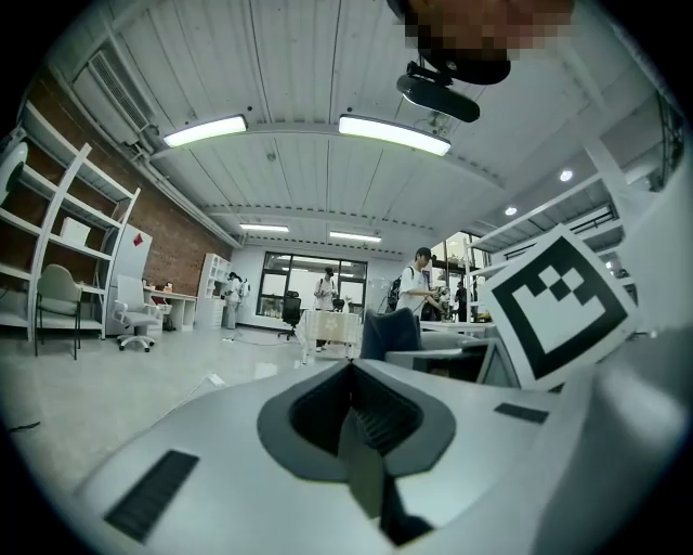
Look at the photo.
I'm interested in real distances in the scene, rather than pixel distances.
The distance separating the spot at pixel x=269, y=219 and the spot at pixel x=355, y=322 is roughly 3.4 meters.
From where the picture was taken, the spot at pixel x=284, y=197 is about 3.0 meters away.
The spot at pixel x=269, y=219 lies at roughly 3.8 meters from the camera.
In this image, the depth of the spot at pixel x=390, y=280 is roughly 5.2 meters.
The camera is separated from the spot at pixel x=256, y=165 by 2.1 meters.
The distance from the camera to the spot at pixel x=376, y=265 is 5.2 meters.
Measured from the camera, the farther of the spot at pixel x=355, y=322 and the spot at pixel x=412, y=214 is the spot at pixel x=412, y=214.
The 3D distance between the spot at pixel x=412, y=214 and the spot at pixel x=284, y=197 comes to 2.7 meters.
